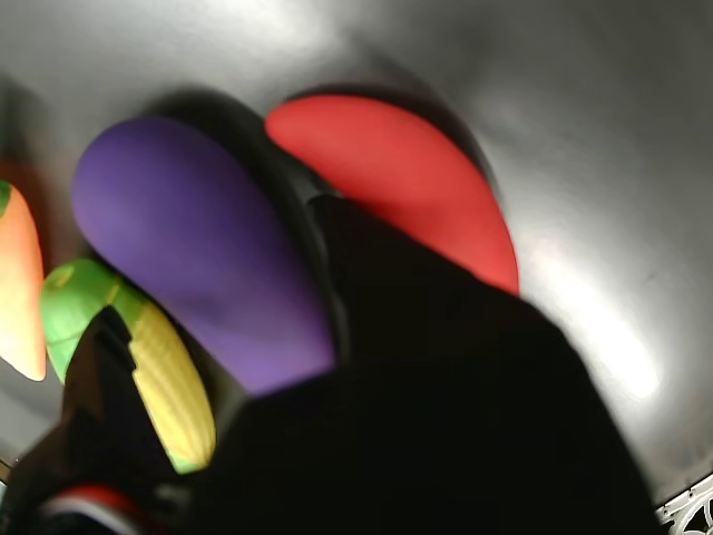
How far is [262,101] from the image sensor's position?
116 millimetres

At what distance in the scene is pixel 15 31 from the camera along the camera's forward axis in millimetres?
101

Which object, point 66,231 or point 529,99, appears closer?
point 529,99

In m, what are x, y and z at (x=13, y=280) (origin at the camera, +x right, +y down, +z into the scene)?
(-0.113, 0.003, 0.131)

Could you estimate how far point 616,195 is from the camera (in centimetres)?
12.3

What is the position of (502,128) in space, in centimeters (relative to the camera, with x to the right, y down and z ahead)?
(4.1, -3.7, 11.6)

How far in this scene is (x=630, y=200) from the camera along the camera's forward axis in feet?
0.406

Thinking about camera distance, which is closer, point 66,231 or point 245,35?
point 245,35

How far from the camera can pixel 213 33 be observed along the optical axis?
10.5cm

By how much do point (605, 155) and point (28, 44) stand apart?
176mm

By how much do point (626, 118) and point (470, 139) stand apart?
0.047m

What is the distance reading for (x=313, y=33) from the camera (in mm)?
105

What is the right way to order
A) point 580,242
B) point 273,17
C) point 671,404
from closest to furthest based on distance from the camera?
1. point 273,17
2. point 580,242
3. point 671,404

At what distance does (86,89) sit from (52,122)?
0.061 ft

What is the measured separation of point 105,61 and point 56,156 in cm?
3.9

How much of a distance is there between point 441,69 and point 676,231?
97 mm

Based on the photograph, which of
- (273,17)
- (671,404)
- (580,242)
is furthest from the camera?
(671,404)

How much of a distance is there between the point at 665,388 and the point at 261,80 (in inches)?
8.41

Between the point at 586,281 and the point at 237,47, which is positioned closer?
the point at 237,47

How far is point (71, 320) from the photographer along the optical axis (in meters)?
0.133

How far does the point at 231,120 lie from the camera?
0.394 feet

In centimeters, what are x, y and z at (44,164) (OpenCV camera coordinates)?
(-10.1, -3.6, 13.1)

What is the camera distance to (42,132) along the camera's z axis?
0.124m
